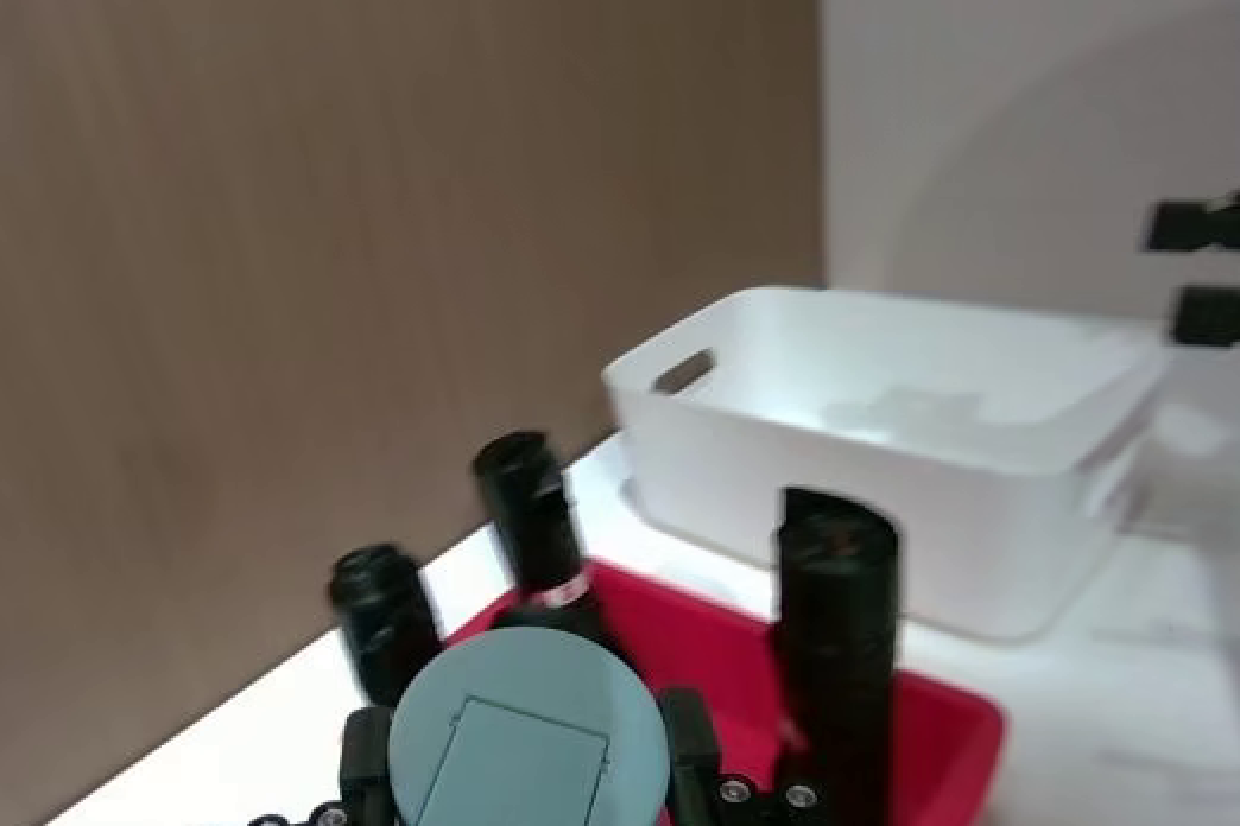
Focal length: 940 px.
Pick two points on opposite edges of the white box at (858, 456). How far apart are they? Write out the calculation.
Physical size ≈ 30.6 cm
Edge pixels: (626, 431), (1136, 487)
Size in the image = sqrt((1136 - 626)^2 + (487 - 431)^2) = 513 px
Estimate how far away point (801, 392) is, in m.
0.737
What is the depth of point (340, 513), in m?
0.614
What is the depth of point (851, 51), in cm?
88.7
